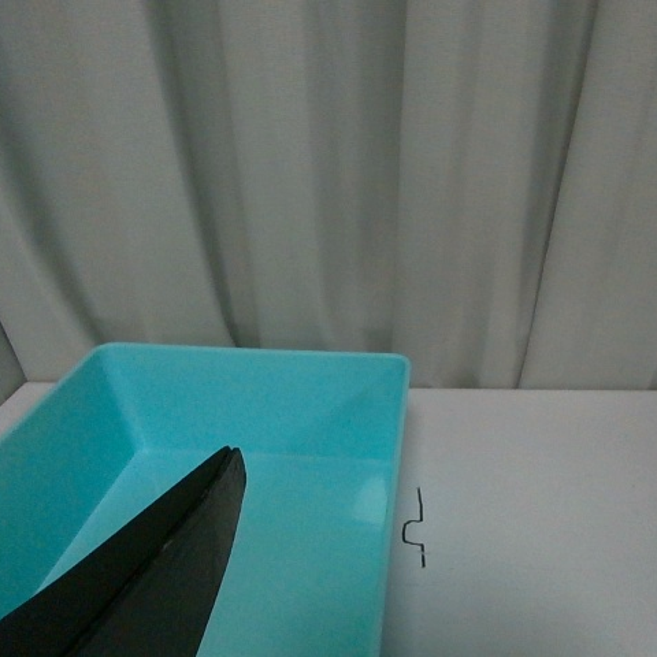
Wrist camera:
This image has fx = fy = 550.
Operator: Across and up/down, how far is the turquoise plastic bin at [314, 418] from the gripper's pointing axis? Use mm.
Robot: left: 82 mm, down: 207 mm
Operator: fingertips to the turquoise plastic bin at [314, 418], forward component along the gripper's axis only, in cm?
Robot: 27.1 cm
